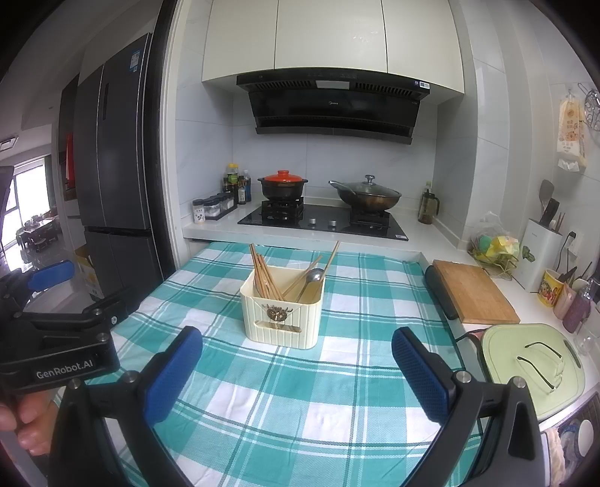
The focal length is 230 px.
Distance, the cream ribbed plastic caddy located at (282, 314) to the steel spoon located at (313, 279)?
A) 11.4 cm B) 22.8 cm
A
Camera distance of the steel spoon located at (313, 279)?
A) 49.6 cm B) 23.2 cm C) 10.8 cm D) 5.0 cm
A
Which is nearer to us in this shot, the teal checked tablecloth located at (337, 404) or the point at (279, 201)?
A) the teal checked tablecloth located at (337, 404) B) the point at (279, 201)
A
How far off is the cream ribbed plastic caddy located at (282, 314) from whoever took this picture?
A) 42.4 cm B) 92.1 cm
A
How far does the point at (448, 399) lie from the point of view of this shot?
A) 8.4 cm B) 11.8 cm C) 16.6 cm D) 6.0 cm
D
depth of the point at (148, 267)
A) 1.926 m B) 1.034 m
B
